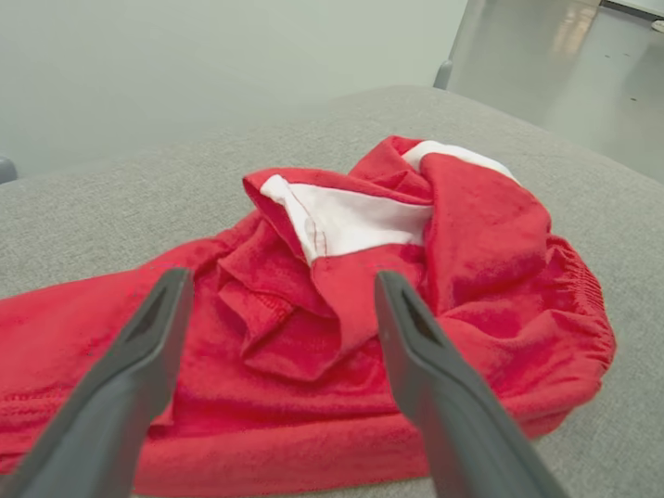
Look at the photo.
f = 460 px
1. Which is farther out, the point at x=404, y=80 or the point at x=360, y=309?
the point at x=404, y=80
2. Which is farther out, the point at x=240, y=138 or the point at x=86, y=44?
the point at x=86, y=44
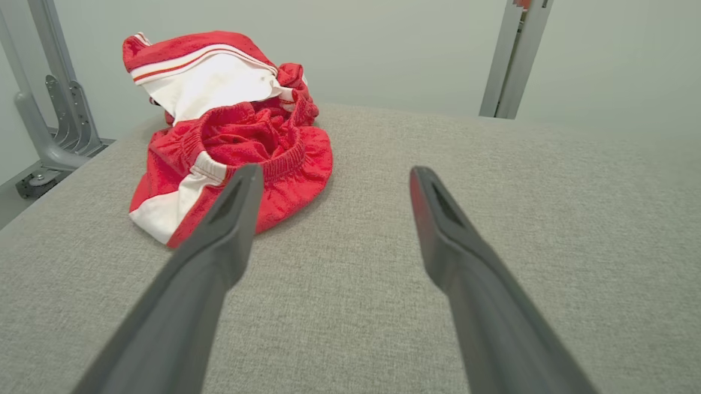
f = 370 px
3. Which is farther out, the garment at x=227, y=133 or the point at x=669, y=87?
the point at x=669, y=87
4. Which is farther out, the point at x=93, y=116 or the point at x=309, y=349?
the point at x=93, y=116
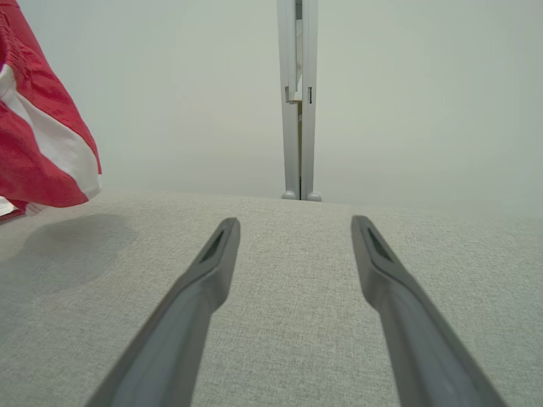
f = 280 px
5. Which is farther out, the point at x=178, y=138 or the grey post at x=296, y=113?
the point at x=178, y=138
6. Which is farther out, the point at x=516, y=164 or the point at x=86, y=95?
the point at x=86, y=95
